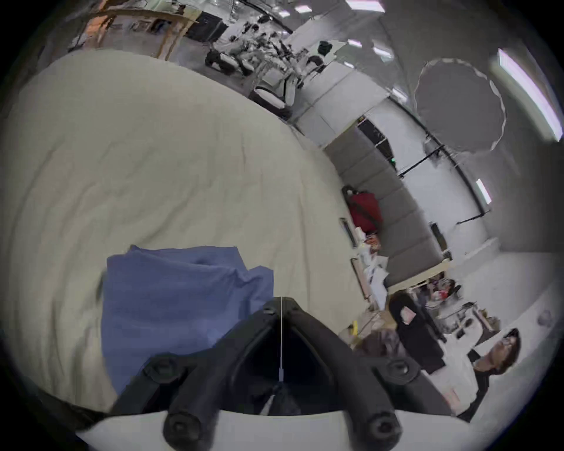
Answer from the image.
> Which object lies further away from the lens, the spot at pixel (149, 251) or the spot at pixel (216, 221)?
the spot at pixel (216, 221)
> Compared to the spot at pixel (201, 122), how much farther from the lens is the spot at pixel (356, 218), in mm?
458 millimetres
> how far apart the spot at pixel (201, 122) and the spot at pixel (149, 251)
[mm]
380 millimetres
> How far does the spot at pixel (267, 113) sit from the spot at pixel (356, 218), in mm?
779 millimetres
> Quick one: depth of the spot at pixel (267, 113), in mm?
833 millimetres
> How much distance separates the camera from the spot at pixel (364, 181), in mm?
953 millimetres
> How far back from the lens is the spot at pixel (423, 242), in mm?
670 millimetres
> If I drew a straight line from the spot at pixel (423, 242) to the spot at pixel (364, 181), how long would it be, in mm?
512 millimetres
